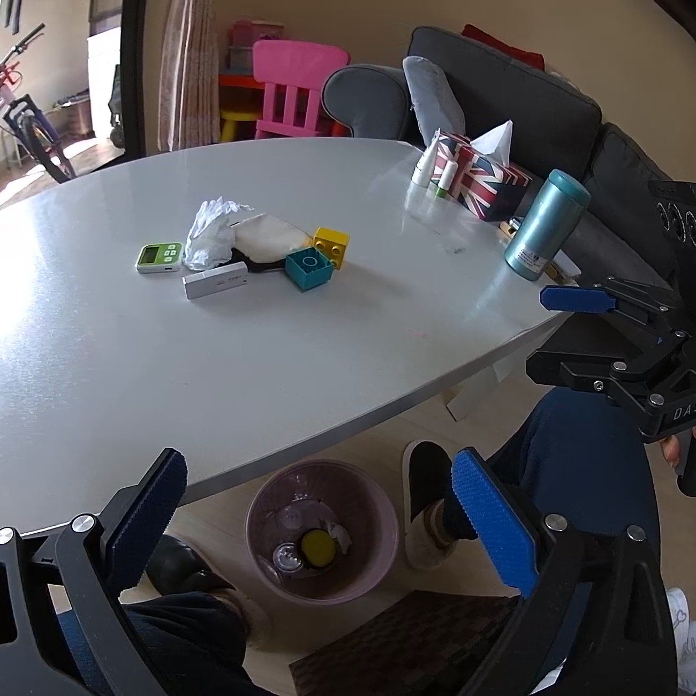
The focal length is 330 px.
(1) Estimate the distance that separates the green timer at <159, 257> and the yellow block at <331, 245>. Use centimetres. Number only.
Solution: 16.6
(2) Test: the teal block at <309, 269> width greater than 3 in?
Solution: Nope.
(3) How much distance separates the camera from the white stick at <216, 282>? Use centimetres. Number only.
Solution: 26.8
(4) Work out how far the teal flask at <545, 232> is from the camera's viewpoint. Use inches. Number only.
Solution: 12.9
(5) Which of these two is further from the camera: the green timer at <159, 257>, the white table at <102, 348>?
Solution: green timer
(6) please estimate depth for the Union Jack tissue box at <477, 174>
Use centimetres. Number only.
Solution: 42.6
